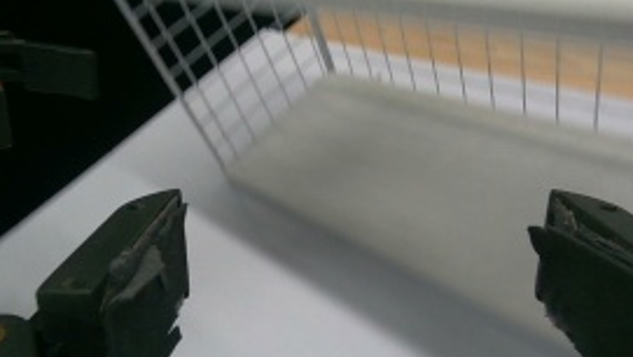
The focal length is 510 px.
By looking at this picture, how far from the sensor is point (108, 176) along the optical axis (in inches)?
20.82

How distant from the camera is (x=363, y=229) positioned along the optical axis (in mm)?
366

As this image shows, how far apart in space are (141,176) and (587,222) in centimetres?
48.0

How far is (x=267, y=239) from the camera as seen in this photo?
0.40 metres

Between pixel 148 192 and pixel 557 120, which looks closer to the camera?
pixel 557 120

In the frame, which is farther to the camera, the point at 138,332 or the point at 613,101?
the point at 613,101

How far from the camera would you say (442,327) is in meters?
0.30

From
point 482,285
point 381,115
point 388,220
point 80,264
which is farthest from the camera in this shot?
point 381,115

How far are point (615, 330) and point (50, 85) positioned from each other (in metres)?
0.27

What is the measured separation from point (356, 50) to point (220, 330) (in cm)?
32.4

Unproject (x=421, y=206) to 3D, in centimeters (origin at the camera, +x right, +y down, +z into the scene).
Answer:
(7.6, 2.0, 36.4)

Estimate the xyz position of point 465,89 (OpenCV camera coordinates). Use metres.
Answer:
(0.130, -0.077, 0.442)

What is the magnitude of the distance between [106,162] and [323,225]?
290 millimetres

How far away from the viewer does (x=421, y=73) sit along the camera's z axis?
1.559 feet

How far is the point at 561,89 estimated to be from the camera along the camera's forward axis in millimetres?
403

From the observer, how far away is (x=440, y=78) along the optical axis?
462 millimetres

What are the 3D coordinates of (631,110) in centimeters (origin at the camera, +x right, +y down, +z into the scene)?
(22.8, -4.9, 36.5)

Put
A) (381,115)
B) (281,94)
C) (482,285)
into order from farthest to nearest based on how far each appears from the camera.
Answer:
(281,94), (381,115), (482,285)

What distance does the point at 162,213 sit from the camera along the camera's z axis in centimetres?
8.6

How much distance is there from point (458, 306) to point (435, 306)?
14mm

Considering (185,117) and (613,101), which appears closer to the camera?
(613,101)

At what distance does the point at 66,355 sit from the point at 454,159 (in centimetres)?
35.0

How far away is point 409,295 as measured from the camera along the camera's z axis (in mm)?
319
